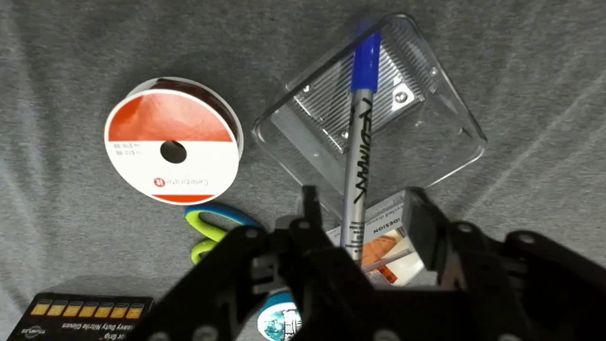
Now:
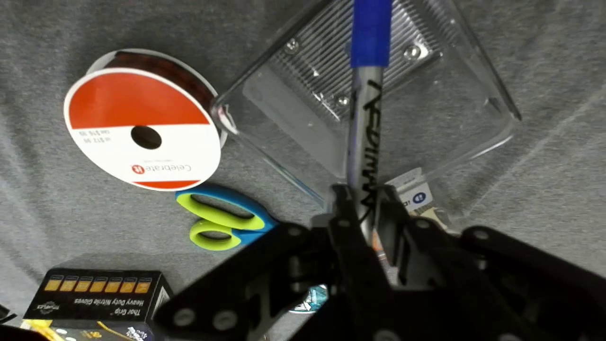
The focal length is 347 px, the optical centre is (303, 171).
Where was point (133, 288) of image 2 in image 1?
[124, 313]
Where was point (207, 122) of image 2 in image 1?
[230, 140]
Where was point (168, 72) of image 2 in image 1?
[202, 95]
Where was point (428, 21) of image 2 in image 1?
[412, 73]
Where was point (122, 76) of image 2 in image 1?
[163, 96]
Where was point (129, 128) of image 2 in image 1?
[159, 142]
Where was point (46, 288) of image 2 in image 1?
[33, 312]
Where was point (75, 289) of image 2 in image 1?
[64, 313]
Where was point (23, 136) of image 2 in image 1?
[53, 149]
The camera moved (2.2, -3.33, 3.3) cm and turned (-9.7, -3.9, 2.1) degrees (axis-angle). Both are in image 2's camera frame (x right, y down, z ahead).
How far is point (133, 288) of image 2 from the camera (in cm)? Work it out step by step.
Same point in image 1: (124, 313)
Lens distortion: small
Corrected for the turn = (124, 313) rotated by (9.7, 3.9, -2.1) degrees = (165, 251)
Shift in y = 251 - 288 = -37 px
Pixels from centre = 251 - 171 = 80 px
Depth = (focal length * move down - pixels from centre * move ahead) / shift = (347 * (-3.33) - 80 * 3.3) / (-37) = (-1155.51 - 264) / (-37) = -1419.51 / (-37) = 38.4 cm
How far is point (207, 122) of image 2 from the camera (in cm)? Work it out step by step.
Same point in image 1: (230, 140)
Lens distortion: small
Corrected for the turn = (230, 140) rotated by (9.7, 3.9, -2.1) degrees = (250, 82)
Shift in x = 250 - 207 = 43 px
Pixels from centre = 250 - 303 = -53 px
Depth = (focal length * move right - pixels from centre * move ahead) / shift = (347 * 2.2 - (-53) * 3.3) / 43 = (763.4 - (-174.9)) / 43 = 938.3 / 43 = 21.8 cm
